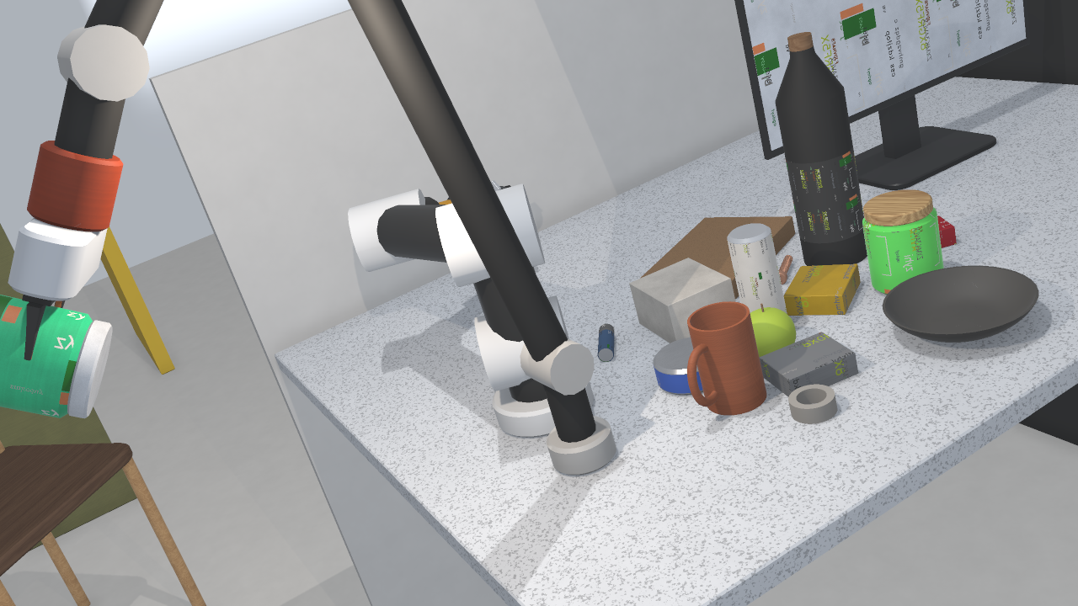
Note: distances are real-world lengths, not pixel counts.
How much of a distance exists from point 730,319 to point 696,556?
314mm

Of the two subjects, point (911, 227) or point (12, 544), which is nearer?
point (911, 227)

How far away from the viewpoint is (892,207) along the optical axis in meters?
1.29

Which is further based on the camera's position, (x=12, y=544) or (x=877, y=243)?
(x=12, y=544)

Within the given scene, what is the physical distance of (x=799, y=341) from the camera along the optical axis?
122.9cm

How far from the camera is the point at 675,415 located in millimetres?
1210

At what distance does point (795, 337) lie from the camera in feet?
4.10

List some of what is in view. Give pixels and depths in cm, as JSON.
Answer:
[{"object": "can", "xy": [755, 267], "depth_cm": 127.6}, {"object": "jar", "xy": [53, 361], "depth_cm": 82.0}]

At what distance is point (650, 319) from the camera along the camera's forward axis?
1.40 metres

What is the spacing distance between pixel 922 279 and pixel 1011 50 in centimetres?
68.1

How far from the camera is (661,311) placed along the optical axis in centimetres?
135.2

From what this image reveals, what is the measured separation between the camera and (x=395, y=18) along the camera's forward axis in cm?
93.3

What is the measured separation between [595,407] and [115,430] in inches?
106.83

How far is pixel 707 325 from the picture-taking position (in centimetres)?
120.1

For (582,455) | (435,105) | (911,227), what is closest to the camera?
(435,105)

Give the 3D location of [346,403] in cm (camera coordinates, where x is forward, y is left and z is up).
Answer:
(146.5, 26.5, -13.9)

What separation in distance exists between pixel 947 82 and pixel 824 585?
980 millimetres

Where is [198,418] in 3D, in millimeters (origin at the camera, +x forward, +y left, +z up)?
(3441, 1103, -375)
